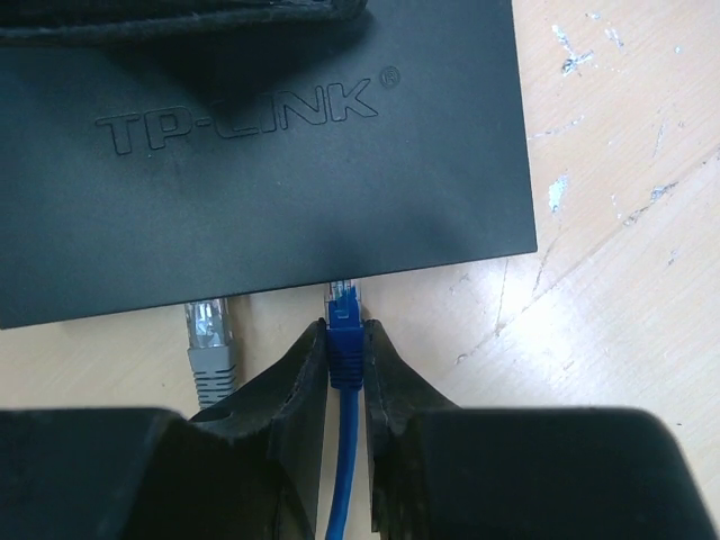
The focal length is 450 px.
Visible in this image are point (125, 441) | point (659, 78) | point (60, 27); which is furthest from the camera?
point (659, 78)

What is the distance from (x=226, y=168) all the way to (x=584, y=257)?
0.122 metres

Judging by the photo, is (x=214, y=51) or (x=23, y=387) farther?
(x=23, y=387)

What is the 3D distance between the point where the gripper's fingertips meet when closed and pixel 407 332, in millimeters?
23

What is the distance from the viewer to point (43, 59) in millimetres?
125

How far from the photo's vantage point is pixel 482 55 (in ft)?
0.403

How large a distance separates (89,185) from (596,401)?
0.183 metres

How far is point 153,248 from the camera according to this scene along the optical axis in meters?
0.131

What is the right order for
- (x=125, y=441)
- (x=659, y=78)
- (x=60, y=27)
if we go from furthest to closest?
(x=659, y=78)
(x=60, y=27)
(x=125, y=441)

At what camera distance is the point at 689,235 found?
0.152 m

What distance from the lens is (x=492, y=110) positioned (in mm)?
125

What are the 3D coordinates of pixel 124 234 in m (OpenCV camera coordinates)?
(-0.070, -0.011, 0.131)

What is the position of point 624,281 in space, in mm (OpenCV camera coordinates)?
(92, 3, 154)

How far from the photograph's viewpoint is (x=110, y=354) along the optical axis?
6.37 inches

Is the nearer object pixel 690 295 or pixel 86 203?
pixel 86 203

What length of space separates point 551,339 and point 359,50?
115 mm

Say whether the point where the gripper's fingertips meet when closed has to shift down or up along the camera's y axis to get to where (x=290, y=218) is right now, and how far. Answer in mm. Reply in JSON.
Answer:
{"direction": "up", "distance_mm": 35}

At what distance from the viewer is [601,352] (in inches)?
6.21

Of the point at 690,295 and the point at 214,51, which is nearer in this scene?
the point at 214,51

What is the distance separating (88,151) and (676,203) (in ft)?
0.619

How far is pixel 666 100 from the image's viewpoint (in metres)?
0.146

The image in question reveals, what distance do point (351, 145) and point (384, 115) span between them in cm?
1.2

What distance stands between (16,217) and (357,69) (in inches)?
4.31

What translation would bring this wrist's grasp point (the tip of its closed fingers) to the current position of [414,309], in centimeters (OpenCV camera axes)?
(2.4, -0.6, 0.8)

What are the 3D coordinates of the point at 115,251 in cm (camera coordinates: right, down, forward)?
(-7.3, -0.6, 13.1)

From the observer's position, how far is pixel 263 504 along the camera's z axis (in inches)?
2.37

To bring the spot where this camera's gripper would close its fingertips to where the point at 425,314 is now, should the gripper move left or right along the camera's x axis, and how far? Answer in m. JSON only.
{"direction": "right", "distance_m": 0.028}
